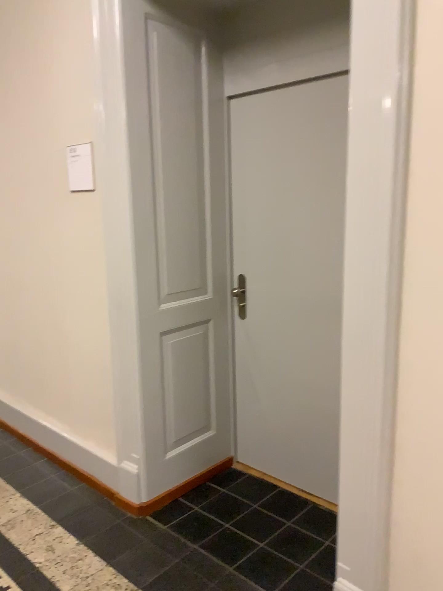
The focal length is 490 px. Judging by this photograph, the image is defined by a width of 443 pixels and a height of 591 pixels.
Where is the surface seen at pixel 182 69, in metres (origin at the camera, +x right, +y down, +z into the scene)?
(-0.18, -1.02, 2.27)

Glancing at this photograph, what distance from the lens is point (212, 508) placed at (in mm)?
2367

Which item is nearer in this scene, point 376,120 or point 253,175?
point 376,120

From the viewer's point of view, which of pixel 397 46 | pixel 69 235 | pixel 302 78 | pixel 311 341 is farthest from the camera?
pixel 69 235

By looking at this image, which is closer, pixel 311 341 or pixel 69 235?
pixel 311 341

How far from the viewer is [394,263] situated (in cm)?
134

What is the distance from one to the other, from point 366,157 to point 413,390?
652 mm

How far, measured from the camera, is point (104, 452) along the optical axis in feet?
8.37

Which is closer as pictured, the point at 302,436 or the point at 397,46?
the point at 397,46

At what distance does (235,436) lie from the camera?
2.78 meters

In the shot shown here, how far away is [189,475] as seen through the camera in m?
2.57

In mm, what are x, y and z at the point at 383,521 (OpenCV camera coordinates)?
(482, 690, 1452)

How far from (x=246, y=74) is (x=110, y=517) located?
219cm

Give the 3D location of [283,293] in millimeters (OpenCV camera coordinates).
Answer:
(313, 21, 2422)

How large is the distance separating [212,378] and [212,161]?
1.13 metres

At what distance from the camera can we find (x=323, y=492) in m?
2.43

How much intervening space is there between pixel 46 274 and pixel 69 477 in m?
1.11

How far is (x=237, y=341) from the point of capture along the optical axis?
2678 mm

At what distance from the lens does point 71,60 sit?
2.28 meters

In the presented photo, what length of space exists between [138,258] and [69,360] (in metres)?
0.86

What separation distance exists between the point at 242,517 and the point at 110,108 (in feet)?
6.35

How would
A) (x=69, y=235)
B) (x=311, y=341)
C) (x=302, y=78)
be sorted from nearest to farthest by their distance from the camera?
(x=302, y=78) → (x=311, y=341) → (x=69, y=235)

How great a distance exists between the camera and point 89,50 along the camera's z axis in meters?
2.17
